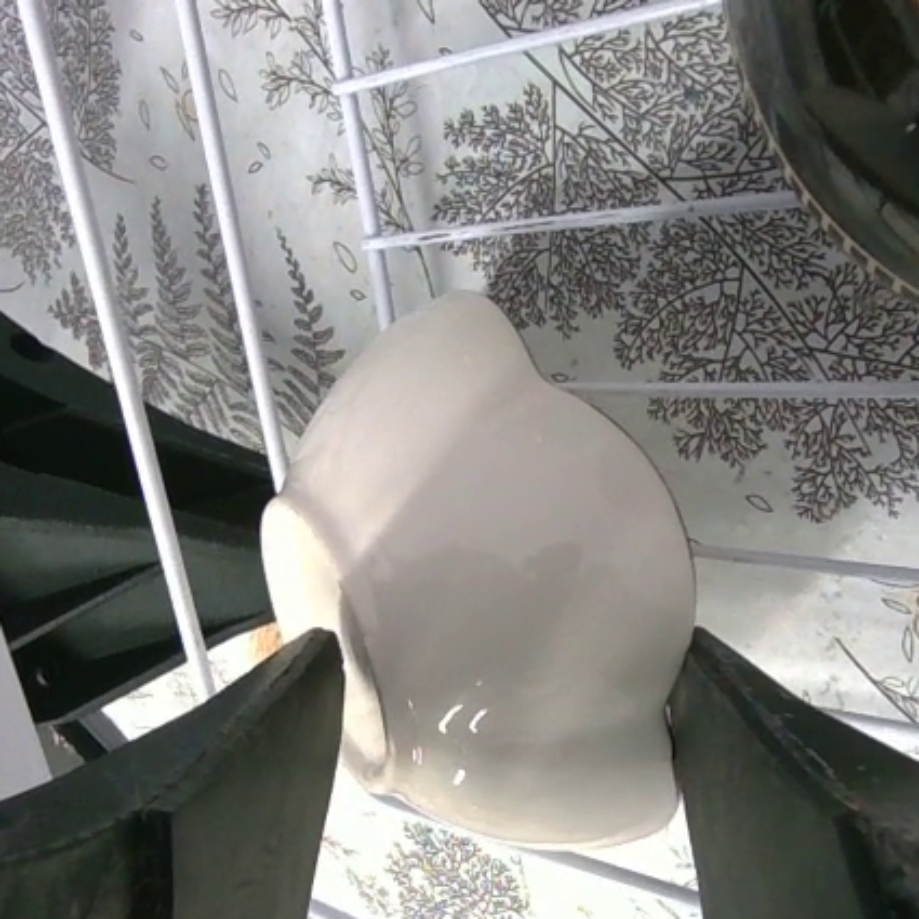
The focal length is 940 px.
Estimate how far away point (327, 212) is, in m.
0.224
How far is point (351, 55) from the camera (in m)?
0.205
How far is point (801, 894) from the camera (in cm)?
8.1
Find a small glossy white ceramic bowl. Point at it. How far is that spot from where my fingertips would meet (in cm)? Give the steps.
Where the fingertips would meet: at (503, 645), depth ~ 14.9 cm
Small glossy white ceramic bowl: at (481, 563), depth ~ 12.9 cm
Ahead = object depth - fingertip depth = 12.9 - 14.9 = -2.0 cm
Right of the fingertips ~ -0.3 cm
Down from the fingertips ~ -1.4 cm
Total distance = sqrt(ahead**2 + right**2 + down**2) = sqrt((-2.0)**2 + (-0.3)**2 + (-1.4)**2) = 2.5 cm
